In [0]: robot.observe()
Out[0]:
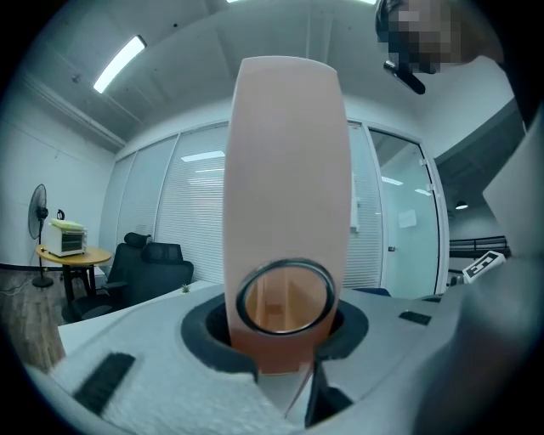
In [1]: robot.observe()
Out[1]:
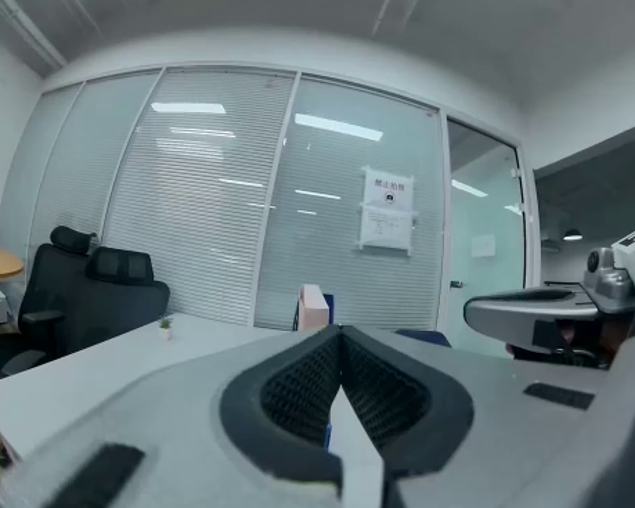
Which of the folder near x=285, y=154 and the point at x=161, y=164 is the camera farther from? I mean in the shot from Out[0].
The point at x=161, y=164.

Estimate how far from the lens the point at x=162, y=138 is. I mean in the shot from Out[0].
130.9 cm.

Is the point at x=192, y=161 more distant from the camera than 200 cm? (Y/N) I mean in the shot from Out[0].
N.

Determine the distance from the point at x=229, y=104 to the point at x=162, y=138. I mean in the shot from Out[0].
106.2 cm.

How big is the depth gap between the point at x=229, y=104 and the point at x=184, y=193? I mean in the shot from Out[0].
17.0 cm.

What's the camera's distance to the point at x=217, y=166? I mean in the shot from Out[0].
110.8 cm.

